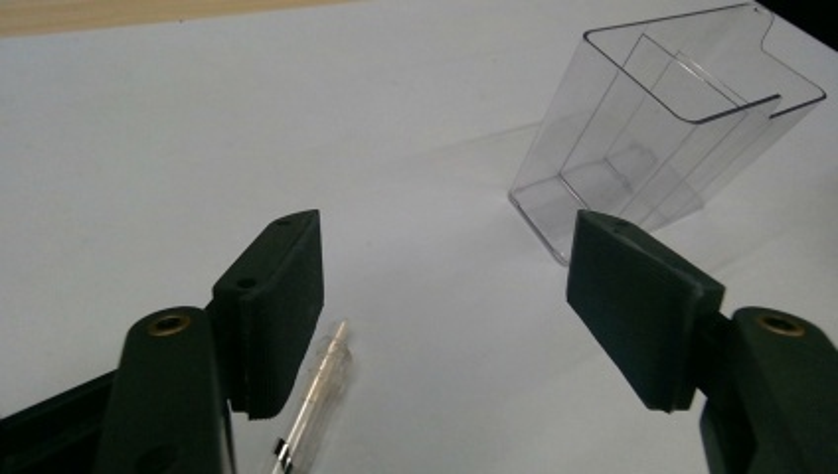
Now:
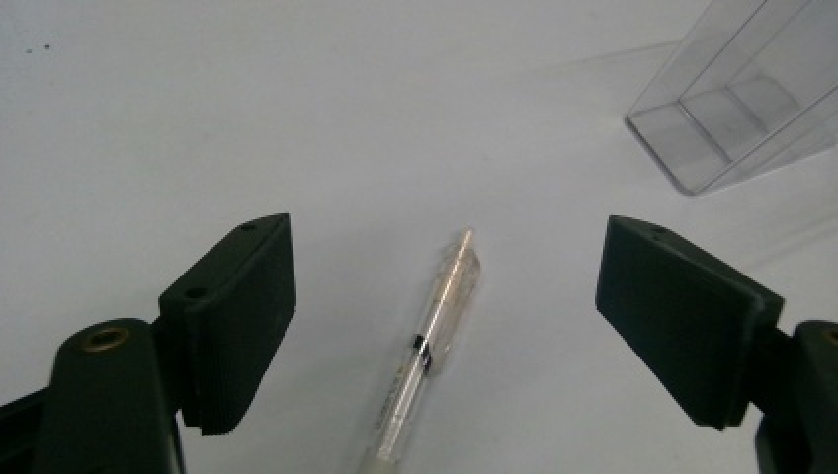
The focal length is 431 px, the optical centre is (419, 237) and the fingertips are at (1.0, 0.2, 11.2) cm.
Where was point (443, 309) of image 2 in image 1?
[309, 408]
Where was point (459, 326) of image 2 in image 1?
[330, 423]
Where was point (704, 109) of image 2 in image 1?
[583, 181]
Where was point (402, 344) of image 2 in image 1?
[269, 447]
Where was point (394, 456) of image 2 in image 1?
out of view
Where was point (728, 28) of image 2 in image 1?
[588, 104]
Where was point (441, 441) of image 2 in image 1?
out of view
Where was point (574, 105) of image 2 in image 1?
[459, 185]
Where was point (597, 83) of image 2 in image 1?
[484, 161]
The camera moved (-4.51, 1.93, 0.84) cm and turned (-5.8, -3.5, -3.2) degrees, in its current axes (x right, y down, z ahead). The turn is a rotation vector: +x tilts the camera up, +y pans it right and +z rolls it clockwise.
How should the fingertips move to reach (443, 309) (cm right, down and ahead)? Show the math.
Same point in image 1: (309, 408)
Lens distortion: small
Corrected for the turn = (309, 408) rotated by (5.8, 3.5, 3.2) degrees = (332, 352)
Disparity in x = 332 - 443 = -111 px
Pixels from centre = 332 - 419 = -87 px
Depth = (focal length * move right - pixels from centre * move ahead) / disparity = (431 * (-4.51) - (-87) * 0.84) / (-111) = (-1943.81 - (-73.08)) / (-111) = -1870.73 / (-111) = 16.9 cm
Right of the camera = (x - centre x) * depth / focal length = (443 - 419) * 16.9 / 431 = 0.9 cm
Down from the camera = (y - centre y) * depth / focal length = (309 - 237) * 16.9 / 431 = 2.8 cm
From the fingertips = (right, down, depth) - fingertips = (0.9, 2.8, 16.9) - (1.0, 0.2, 11.2) = (-0.1, 2.6, 5.7) cm
If I closed now, would that point be between the fingertips? no
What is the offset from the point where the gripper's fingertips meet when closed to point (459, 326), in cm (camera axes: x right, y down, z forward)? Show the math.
Same point in image 1: (330, 423)
Lens distortion: small
Corrected for the turn = (330, 423) rotated by (5.8, 3.5, 3.2) degrees = (351, 367)
Disparity in x = 351 - 459 = -108 px
Pixels from centre = 351 - 419 = -68 px
Depth = (focal length * move right - pixels from centre * move ahead) / disparity = (431 * (-4.51) - (-68) * 0.84) / (-108) = (-1943.81 - (-57.12)) / (-108) = -1886.69 / (-108) = 17.5 cm
Right of the camera = (x - centre x) * depth / focal length = (459 - 419) * 17.5 / 431 = 1.6 cm
Down from the camera = (y - centre y) * depth / focal length = (326 - 237) * 17.5 / 431 = 3.6 cm
From the fingertips = (right, down, depth) - fingertips = (1.6, 3.6, 17.5) - (1.0, 0.2, 11.2) = (0.6, 3.4, 6.3) cm
If I closed now, would that point be between the fingertips? no
